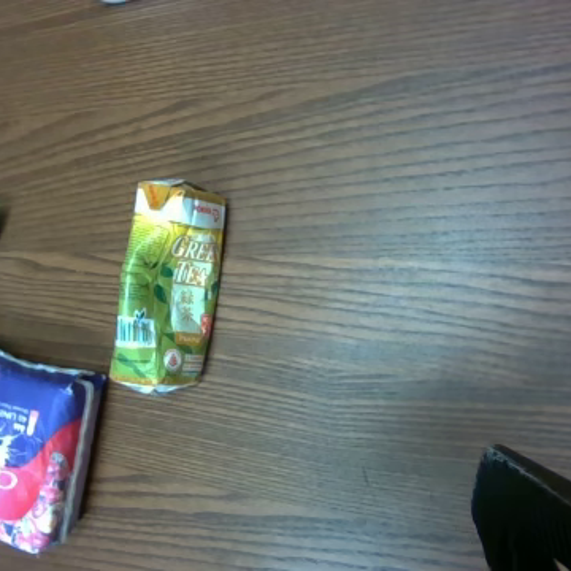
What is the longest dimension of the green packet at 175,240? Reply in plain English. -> A ruler laid along the green packet at 175,240 would read about 13.4 centimetres.
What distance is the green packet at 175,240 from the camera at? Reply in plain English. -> The camera sees the green packet at 175,240 at a depth of 33.0 centimetres.
